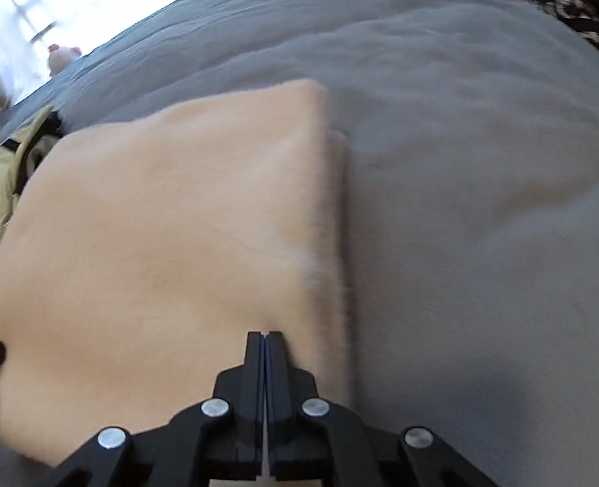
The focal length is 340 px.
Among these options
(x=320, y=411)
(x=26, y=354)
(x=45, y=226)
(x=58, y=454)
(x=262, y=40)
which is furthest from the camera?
(x=262, y=40)

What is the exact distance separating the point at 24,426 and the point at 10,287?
0.097 m

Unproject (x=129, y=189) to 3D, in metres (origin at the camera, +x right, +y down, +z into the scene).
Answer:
(-0.110, -0.036, 0.195)

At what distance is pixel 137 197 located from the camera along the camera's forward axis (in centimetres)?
18.8

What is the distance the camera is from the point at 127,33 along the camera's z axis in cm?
74.9

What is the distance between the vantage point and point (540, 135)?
0.654 ft

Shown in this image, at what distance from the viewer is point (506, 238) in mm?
170

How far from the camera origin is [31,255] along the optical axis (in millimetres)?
174

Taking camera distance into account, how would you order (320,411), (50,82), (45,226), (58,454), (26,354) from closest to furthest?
(320,411) < (58,454) < (26,354) < (45,226) < (50,82)

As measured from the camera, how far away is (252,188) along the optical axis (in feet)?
0.560

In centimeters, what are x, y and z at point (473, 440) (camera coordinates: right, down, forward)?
(8.2, 8.8, 11.8)

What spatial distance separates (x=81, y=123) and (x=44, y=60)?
1.007 metres

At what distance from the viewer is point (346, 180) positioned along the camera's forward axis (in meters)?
0.225

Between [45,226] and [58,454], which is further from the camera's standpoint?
[45,226]

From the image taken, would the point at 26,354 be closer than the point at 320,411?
No

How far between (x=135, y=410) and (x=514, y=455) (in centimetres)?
17.4

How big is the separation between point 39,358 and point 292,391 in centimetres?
15.6

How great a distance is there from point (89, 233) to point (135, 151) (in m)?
0.077

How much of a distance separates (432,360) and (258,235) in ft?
0.337

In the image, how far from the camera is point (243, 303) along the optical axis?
0.442 ft

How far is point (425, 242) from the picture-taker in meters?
0.183

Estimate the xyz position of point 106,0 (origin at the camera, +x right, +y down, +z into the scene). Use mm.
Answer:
(-660, -890, 807)

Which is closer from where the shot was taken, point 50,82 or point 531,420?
point 531,420
